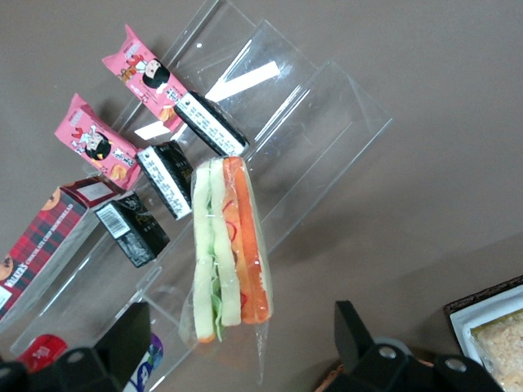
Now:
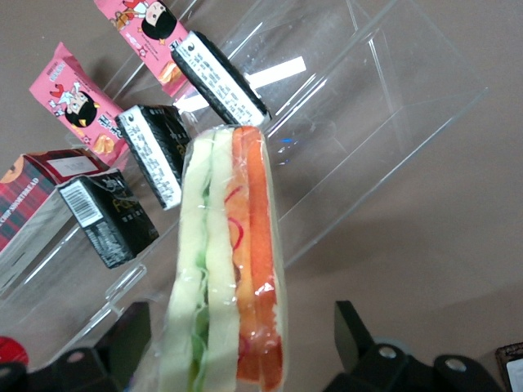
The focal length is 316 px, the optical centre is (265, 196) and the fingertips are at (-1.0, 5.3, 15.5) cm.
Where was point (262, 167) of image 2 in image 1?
[245, 185]
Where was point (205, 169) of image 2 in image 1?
[206, 189]
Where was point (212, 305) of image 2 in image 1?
[221, 275]
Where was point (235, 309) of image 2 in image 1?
[236, 276]
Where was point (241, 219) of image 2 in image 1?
[234, 221]
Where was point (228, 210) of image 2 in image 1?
[225, 216]
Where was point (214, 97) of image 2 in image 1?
[207, 136]
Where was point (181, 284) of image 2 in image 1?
[201, 265]
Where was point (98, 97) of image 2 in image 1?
[111, 136]
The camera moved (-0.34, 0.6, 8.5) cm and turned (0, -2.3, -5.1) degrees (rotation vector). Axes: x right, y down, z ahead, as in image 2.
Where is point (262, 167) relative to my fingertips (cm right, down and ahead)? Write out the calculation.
In image 1: (245, 185)
Lens distortion: small
With the camera's turn undone = (245, 185) rotated by (0, 2.3, 5.1) degrees = (259, 184)
Shift in y = 184 - 167 = 17 px
Pixels from centre = 184 - 196 = -12 px
Depth = (focal length * move down - pixels from centre * move ahead) / shift = (316 * 0.6 - (-12) * 8.5) / 17 = (189.6 - (-102)) / 17 = 291.6 / 17 = 17.2 cm
Right of the camera = (x - centre x) * depth / focal length = (262 - 265) * 17.2 / 316 = -0.2 cm
Down from the camera = (y - centre y) * depth / focal length = (167 - 196) * 17.2 / 316 = -1.6 cm
From the fingertips = (right, down, depth) - fingertips = (-0.2, -1.6, 17.2) - (-1.0, 5.3, 15.5) = (0.8, -6.9, 1.7) cm
Would the fingertips close on that exact spot? no
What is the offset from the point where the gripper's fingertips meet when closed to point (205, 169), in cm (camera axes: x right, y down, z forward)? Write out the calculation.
In image 1: (206, 189)
Lens distortion: small
With the camera's turn undone = (206, 189) rotated by (0, 2.3, 5.1) degrees = (220, 184)
Shift in x = 220 - 205 = 15 px
Pixels from centre = 220 - 265 = -45 px
Depth = (focal length * move right - pixels from centre * move ahead) / shift = (316 * (-0.34) - (-45) * 8.5) / 15 = (-107.44 - (-382.5)) / 15 = 275.06 / 15 = 18.3 cm
Right of the camera = (x - centre x) * depth / focal length = (205 - 265) * 18.3 / 316 = -3.5 cm
Down from the camera = (y - centre y) * depth / focal length = (169 - 196) * 18.3 / 316 = -1.6 cm
From the fingertips = (right, down, depth) - fingertips = (-3.5, -1.6, 18.3) - (-1.0, 5.3, 15.5) = (-2.5, -6.9, 2.8) cm
Would the fingertips close on that exact spot? no
